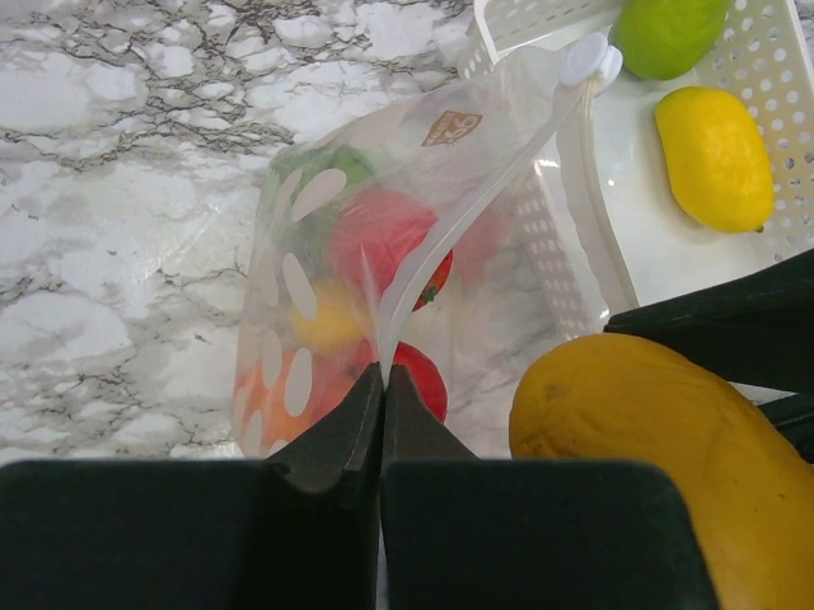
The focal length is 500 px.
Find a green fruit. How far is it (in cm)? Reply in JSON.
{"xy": [663, 37], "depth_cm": 33.4}
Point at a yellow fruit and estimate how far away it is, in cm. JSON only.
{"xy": [719, 165], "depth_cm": 35.7}
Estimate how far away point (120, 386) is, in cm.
35.2
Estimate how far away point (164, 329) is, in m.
0.354
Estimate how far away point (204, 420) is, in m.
0.363
